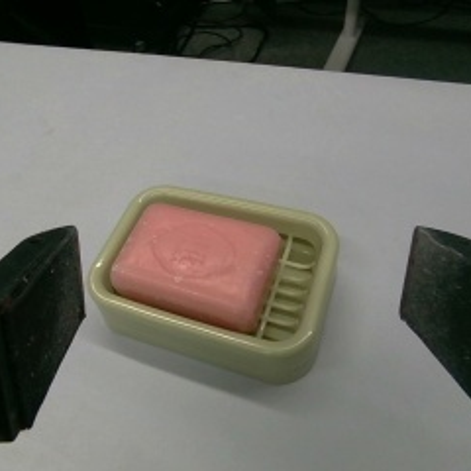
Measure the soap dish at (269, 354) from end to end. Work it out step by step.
True size ≈ 12.2 cm
Edges: (104, 245), (327, 308)
Apparent size = sqrt((327 - 104)^2 + (308 - 245)^2) = 232 px
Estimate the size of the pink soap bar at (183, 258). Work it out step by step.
True size ≈ 7.5 cm
Edges: (126, 241), (267, 284)
Apparent size = sqrt((267 - 126)^2 + (284 - 241)^2) = 147 px
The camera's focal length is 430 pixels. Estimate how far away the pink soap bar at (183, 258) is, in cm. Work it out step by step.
Depth = focal length * true size / apparent size = 430 * 7.5 / 147 = 21.9 cm
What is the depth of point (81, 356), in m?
0.235
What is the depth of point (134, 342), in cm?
23.5
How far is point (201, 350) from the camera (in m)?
0.212
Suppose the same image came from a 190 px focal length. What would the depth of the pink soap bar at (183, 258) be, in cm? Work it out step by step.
Depth = focal length * true size / apparent size = 190 * 7.5 / 147 = 9.7 cm
